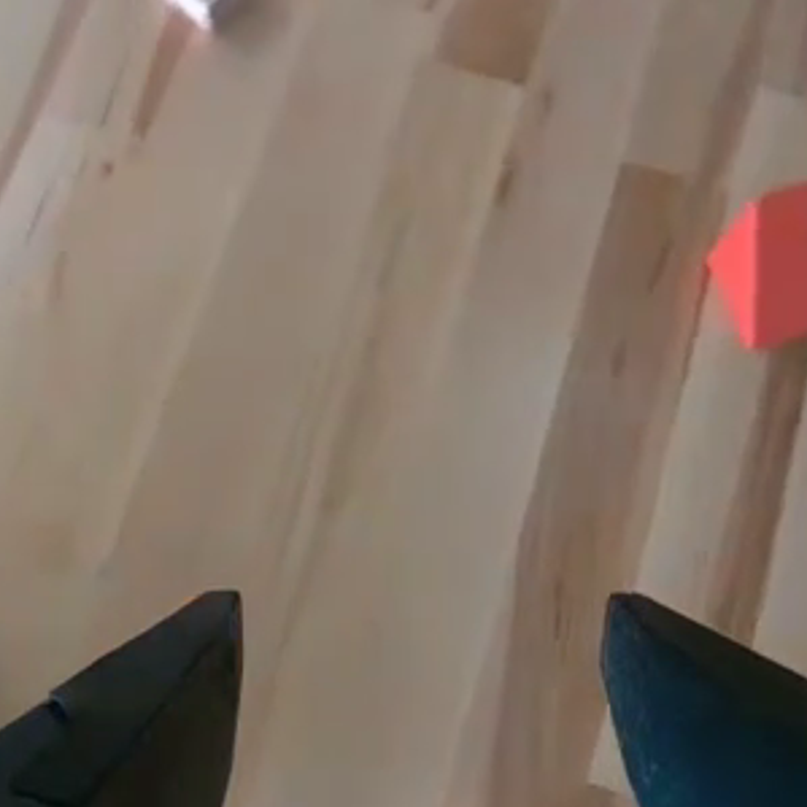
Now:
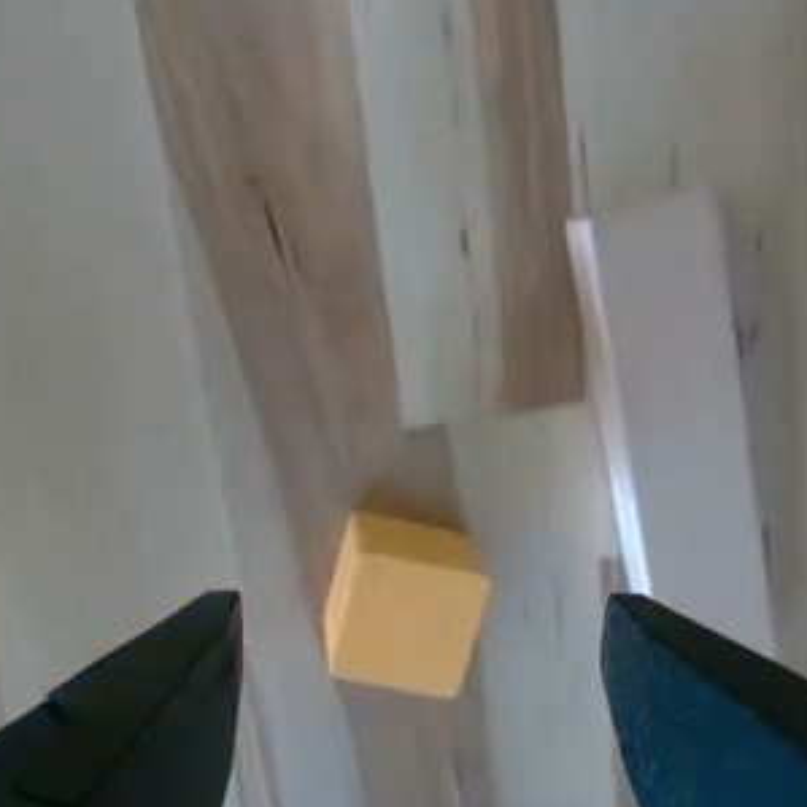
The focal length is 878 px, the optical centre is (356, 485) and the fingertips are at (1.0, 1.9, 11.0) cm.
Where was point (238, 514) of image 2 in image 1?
[449, 805]
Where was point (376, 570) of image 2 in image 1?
out of view
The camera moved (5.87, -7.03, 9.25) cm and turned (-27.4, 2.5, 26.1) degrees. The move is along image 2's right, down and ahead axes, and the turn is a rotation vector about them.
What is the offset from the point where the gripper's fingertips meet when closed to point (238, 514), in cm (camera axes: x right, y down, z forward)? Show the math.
Match in image 1: (449, 805)
Lens distortion: small
With the camera's turn undone = (449, 805) rotated by (27.4, -2.5, -26.1) degrees = (440, 324)
Disparity in x = 440 - 238 = 202 px
Pixels from centre = 440 - 356 = 84 px
Depth = (focal length × move right - pixels from centre × move ahead) / disparity = (878 × 5.87 - 84 × 9.25) / 202 = (5153.86 - 777) / 202 = 4376.86 / 202 = 21.7 cm
Right of the camera = (x - centre x) × depth / focal length = (238 - 356) × 21.7 / 878 = -2.9 cm
Down from the camera = (y - centre y) × depth / focal length = (514 - 485) × 21.7 / 878 = 0.7 cm
From the fingertips = (right, down, depth) - fingertips = (-2.9, 0.7, 21.7) - (1.0, 1.9, 11.0) = (-3.9, -1.2, 10.7) cm
Between the fingers? no
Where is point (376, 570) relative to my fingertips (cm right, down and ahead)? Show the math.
Match in image 1: out of view, so can't triangulate
Depth by eye ≈ 18.9 cm
Right of the camera = (x - centre x) × depth / focal length = (376 - 356) × 18.9 / 878 = 0.4 cm
Down from the camera = (y - centre y) × depth / focal length = (570 - 485) × 18.9 / 878 = 1.8 cm
From the fingertips = (right, down, depth) - fingertips = (0.4, 1.8, 18.9) - (1.0, 1.9, 11.0) = (-0.6, -0.1, 7.9) cm
Between the fingers? no
